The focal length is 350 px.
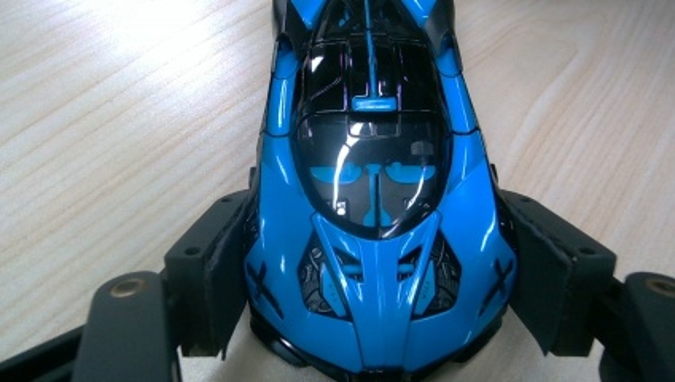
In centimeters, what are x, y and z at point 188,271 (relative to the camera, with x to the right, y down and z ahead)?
(-2.7, 1.5, 6.3)

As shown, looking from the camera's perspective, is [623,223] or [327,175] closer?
[327,175]

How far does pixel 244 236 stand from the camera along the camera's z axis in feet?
0.262

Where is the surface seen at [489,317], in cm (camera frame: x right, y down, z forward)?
(3.2, 2.7, 7.2)

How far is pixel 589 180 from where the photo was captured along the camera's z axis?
11.9cm

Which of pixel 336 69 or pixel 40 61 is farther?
pixel 40 61

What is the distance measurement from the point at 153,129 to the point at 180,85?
0.077ft

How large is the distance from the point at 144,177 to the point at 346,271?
3.43 inches

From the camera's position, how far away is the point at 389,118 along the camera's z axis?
81mm

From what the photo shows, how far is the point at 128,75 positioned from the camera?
143 mm

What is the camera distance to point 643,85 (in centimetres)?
14.1

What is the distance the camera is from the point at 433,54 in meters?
0.094

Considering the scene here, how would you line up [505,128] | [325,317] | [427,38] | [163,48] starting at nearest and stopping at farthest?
[325,317], [427,38], [505,128], [163,48]

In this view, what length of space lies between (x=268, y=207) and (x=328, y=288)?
0.022 m

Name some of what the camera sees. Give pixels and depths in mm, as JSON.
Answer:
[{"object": "car", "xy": [374, 207], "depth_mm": 77}]

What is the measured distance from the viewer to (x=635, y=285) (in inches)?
2.33

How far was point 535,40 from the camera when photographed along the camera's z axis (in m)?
0.154
